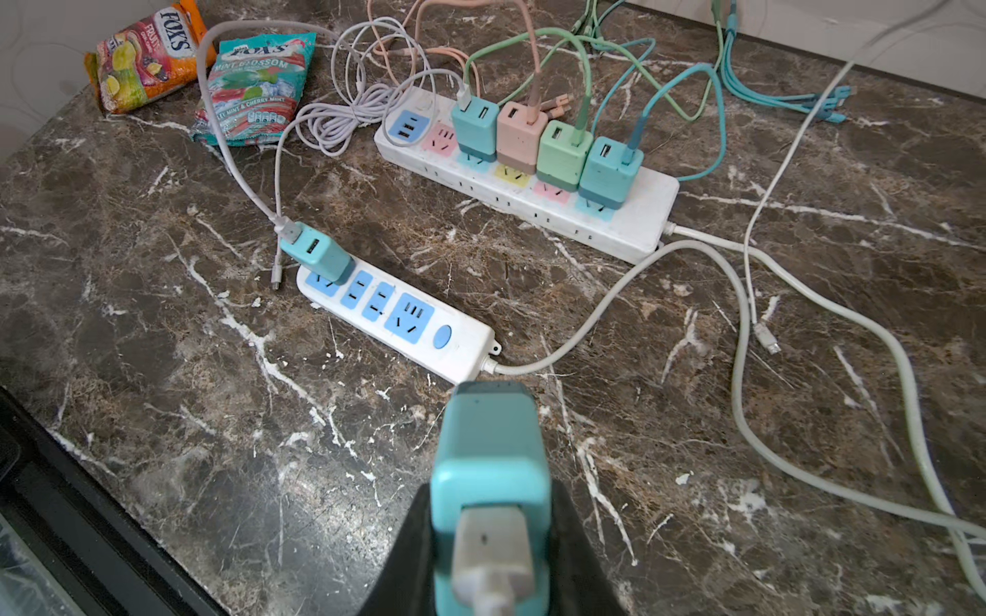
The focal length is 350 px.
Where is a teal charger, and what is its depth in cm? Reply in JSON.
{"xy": [491, 460], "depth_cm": 7.1}
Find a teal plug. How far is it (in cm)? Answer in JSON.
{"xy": [607, 174], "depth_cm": 27.5}
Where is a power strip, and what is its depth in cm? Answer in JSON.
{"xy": [419, 326], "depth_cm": 29.2}
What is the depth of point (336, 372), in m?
0.315
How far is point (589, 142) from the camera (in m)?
0.278
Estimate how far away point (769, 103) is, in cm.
36.1
